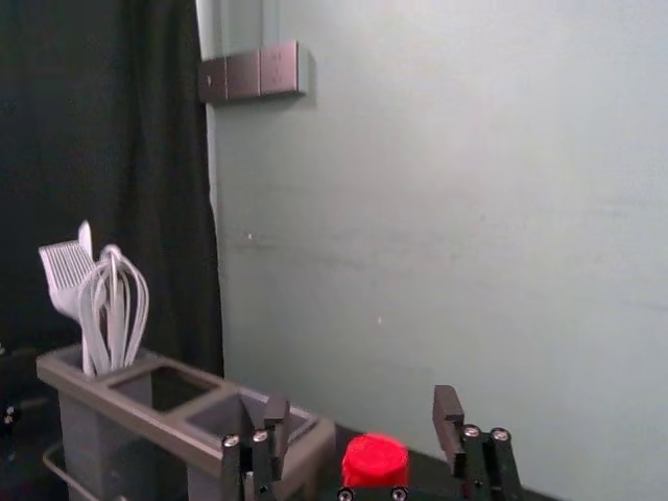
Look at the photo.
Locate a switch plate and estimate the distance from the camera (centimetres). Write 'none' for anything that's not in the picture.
[252, 74], 82 centimeters

